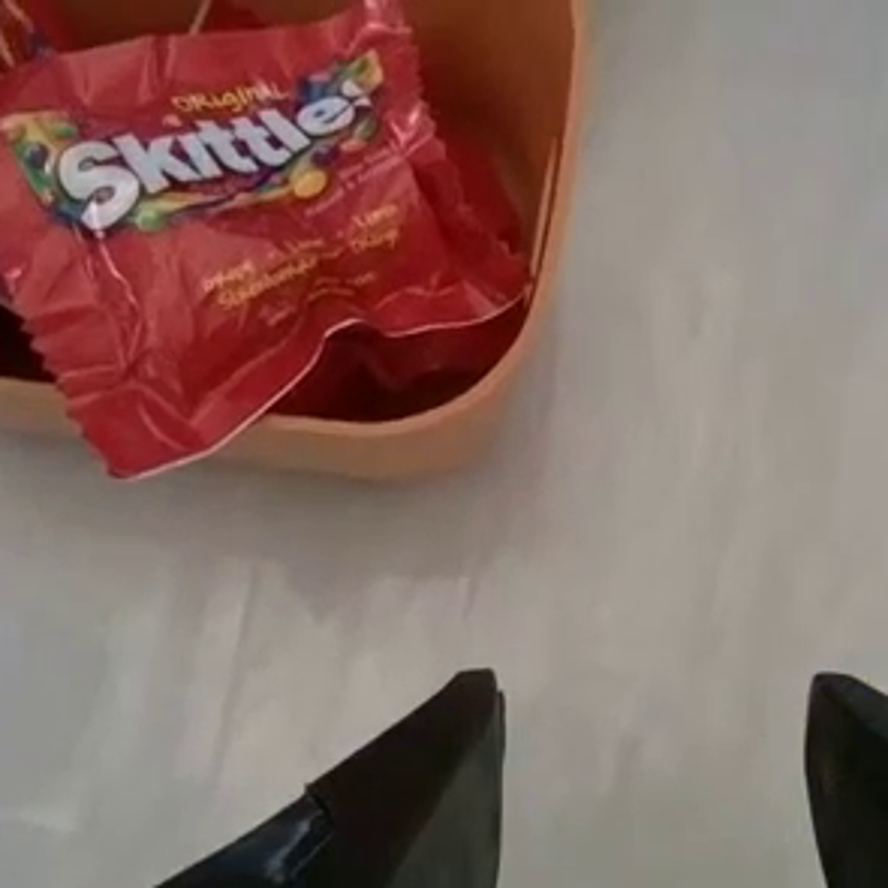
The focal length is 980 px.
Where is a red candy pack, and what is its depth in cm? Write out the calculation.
Location: (203, 179)
Endpoints: (16, 312), (427, 110)
Span in the image = √((427 - 16)² + (312 - 110)²) = 458 px
Physical span ≈ 7.4 cm
Distance from the camera = focal length × physical span / span in the image = 980 × 7.4 / 458 = 15.8 cm
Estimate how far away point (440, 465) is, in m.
0.202
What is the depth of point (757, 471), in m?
0.217
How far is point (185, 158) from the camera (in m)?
0.155
